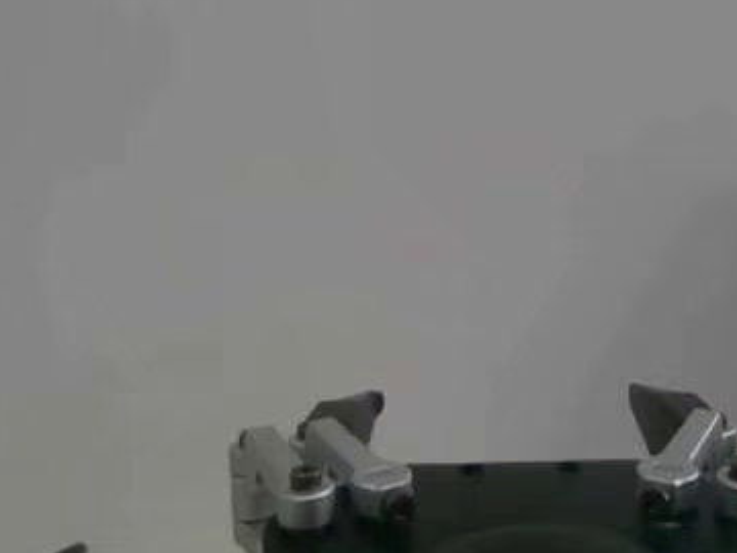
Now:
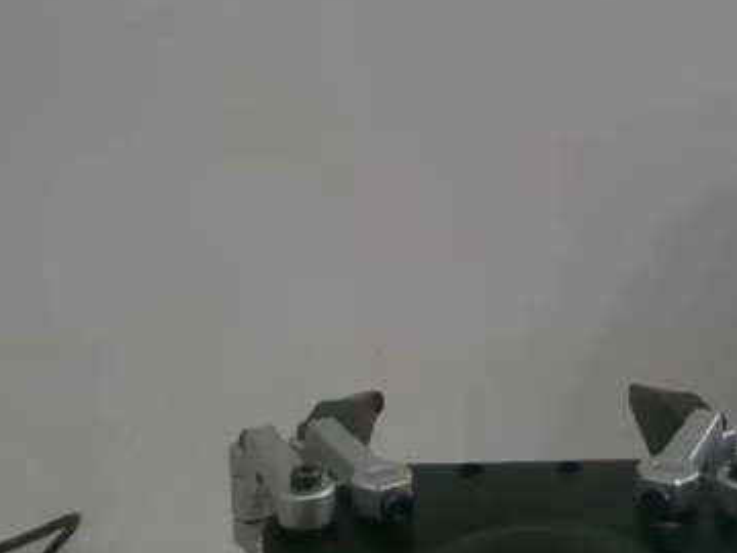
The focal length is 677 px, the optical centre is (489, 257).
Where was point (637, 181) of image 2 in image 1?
[638, 188]
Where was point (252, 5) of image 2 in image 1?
[246, 23]
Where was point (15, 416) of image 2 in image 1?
[18, 446]
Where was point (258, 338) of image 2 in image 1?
[262, 359]
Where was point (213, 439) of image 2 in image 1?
[219, 462]
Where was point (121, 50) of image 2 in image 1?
[116, 73]
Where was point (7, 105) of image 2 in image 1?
[2, 132]
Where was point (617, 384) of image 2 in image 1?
[618, 386]
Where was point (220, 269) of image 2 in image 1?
[221, 290]
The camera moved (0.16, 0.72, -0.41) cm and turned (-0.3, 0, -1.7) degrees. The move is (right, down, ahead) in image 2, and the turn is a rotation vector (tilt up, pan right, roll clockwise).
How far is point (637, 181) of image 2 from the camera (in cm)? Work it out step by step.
In image 1: (638, 188)
Lens distortion: small
Corrected for the turn = (638, 188) rotated by (0.3, 0, 1.7) degrees = (640, 189)
Parallax in y = 189 − 181 = 8 px, too small to triangulate
Estimated depth ≈ 57.7 cm
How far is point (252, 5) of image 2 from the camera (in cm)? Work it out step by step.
In image 1: (246, 23)
Lens distortion: small
Corrected for the turn = (246, 23) rotated by (0.3, 0, 1.7) degrees = (253, 12)
Parallax in y = 12 − 5 = 7 px, too small to triangulate
Estimated depth ≈ 53.1 cm
